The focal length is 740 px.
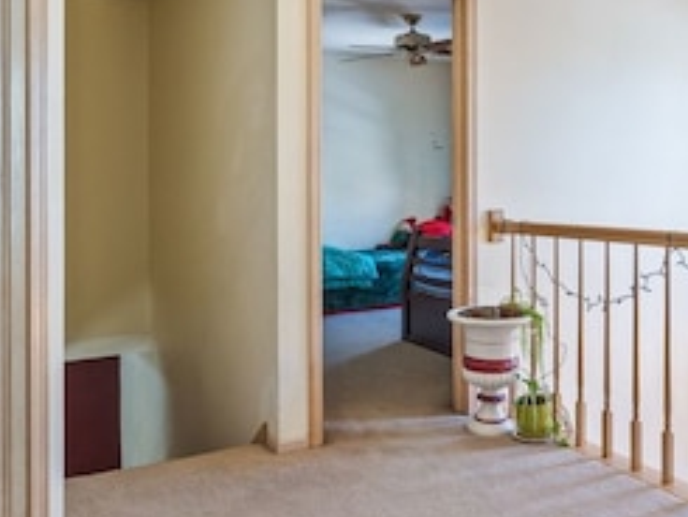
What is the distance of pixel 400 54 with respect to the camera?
295 inches

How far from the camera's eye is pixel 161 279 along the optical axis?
485cm

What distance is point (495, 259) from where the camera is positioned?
3.37 m

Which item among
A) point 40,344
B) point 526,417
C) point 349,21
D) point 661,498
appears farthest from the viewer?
point 349,21

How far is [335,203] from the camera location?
7.64 m

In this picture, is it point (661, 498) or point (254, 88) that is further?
point (254, 88)

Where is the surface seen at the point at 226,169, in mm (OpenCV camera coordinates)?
(-535, -431, 3494)

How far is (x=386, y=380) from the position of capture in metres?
4.11

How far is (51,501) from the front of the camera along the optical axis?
179 centimetres

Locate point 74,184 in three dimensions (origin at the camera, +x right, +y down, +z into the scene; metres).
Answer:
(-1.72, -0.51, 4.93)

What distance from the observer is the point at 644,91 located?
3747mm

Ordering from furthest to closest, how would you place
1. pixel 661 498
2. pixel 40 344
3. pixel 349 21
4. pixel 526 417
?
pixel 349 21 → pixel 526 417 → pixel 661 498 → pixel 40 344

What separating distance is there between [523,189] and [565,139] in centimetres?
37

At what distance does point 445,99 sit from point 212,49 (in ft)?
15.1

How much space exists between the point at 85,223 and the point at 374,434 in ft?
9.13

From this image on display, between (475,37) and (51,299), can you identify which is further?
(475,37)

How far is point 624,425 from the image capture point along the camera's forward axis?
3.70 metres

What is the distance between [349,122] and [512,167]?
14.6 feet

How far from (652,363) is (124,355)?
319cm

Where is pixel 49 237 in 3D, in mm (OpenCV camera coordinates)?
(-649, -58, 1718)

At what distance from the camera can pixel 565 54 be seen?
3.48 meters

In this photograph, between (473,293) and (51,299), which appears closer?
(51,299)

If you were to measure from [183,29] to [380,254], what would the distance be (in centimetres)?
338
